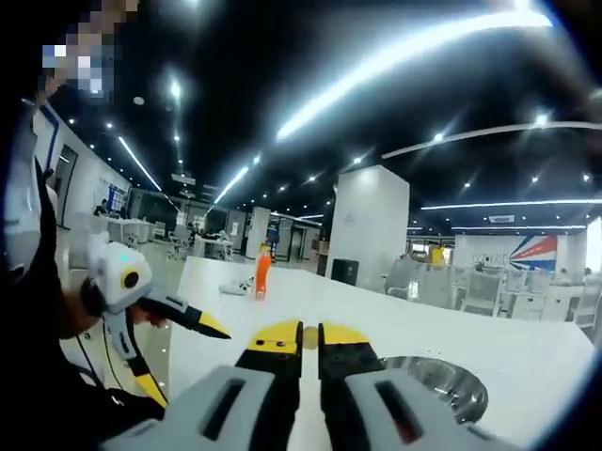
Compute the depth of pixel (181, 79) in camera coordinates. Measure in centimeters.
183.9 cm
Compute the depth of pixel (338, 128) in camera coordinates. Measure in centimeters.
280.1 cm
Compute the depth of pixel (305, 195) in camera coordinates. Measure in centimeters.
527.8 cm
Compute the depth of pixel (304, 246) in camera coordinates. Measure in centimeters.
493.3 cm
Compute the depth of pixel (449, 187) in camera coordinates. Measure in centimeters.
360.6 cm
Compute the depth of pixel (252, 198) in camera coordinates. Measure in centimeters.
555.3 cm
